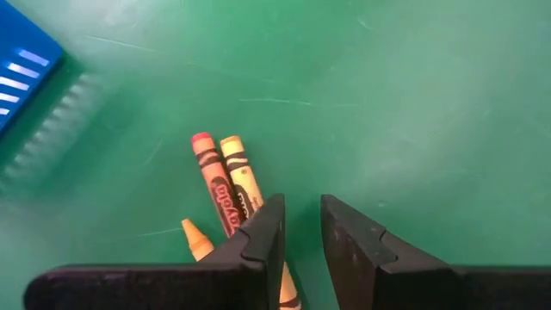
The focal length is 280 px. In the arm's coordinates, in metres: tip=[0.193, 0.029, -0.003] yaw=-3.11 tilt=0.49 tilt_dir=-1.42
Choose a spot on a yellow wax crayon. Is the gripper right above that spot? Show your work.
Yellow wax crayon: pixel (242, 176)
Going straight down, the gripper lands at: (303, 205)
Gap right in the image ≈ -0.025 m
Gap up in the image ≈ 0.012 m
Image right, in the arm's axes = (cos(yaw), sin(yaw)) = (cos(-3.11), sin(-3.11)) = (-1.000, -0.032)
Image up, in the arm's axes = (-sin(yaw), cos(yaw)) = (0.032, -1.000)
Move = gap right × image right + gap up × image up = -0.025 × (-1.000, -0.032) + 0.012 × (0.032, -1.000) = (0.025, -0.011) m
Goal = tip + move = (0.193, 0.029) + (0.025, -0.011) = (0.218, 0.018) m
Length of the move = √(0.025² + (-0.011)²) = 0.027 m
Lined up (within 0.02 m)? 0.027 ≥ 0.02, so no
